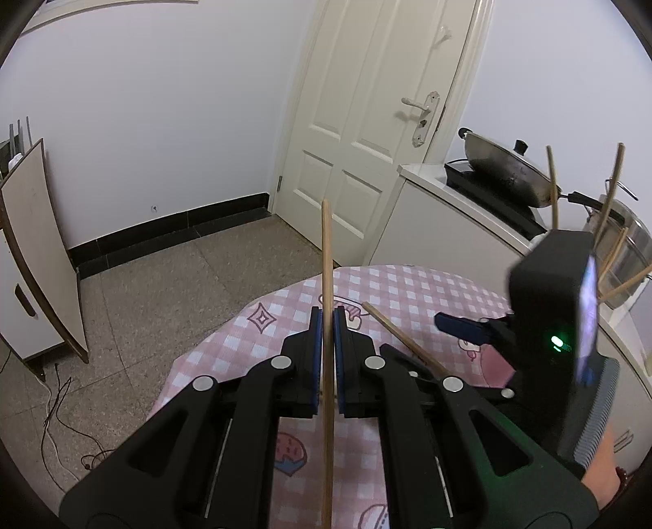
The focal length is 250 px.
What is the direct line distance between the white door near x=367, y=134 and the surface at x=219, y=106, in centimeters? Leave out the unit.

75.6

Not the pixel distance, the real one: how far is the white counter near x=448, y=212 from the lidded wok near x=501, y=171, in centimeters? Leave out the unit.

18.9

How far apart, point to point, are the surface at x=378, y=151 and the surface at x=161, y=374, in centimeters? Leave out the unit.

126.0

